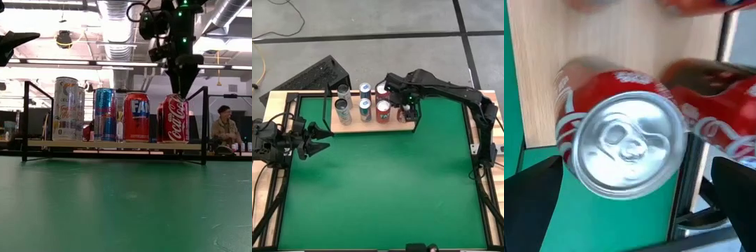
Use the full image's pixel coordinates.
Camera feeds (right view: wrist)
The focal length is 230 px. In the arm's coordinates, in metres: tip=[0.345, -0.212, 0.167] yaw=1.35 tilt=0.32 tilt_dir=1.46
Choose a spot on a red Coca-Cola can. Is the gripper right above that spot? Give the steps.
Red Coca-Cola can: at (629, 143)
Going straight down, the gripper lands at: (638, 164)
Error right in the picture ≈ -0.006 m
Error up in the picture ≈ 0.012 m
Picture right, in the arm's axes = (cos(yaw), sin(yaw)) = (cos(1.35), sin(1.35)) = (0.219, 0.976)
Picture up, in the arm's axes = (-sin(yaw), cos(yaw)) = (-0.976, 0.219)
Move = error right · picture right + error up · picture up = -0.006 · (0.219, 0.976) + 0.012 · (-0.976, 0.219) = (-0.013, -0.003) m
Target = tip + move = (0.345, -0.212) + (-0.013, -0.003) = (0.332, -0.215) m
Distance to move = √((-0.013)² + (-0.003)²) = 0.013 m
Lined up (within 0.02 m)? 0.013 < 0.02, so yes
